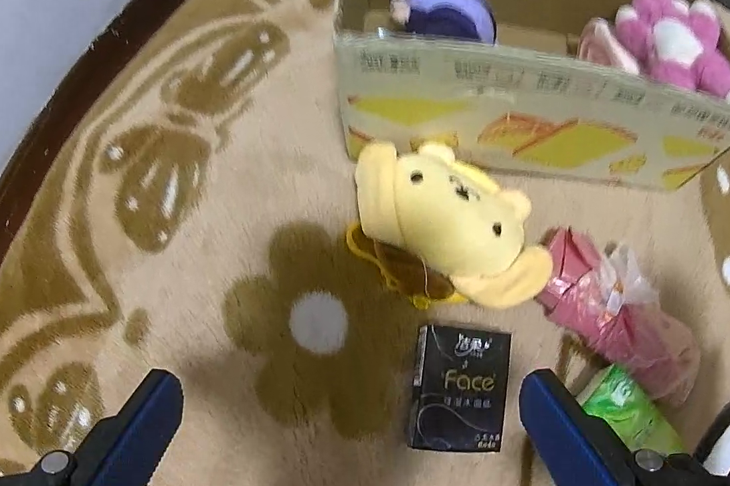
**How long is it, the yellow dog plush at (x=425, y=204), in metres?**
0.118 metres

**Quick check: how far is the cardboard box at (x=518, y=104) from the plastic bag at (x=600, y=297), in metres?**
0.115 metres

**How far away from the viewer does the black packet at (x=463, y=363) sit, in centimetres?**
19.5 centimetres

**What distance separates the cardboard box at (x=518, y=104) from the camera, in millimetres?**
176 millimetres

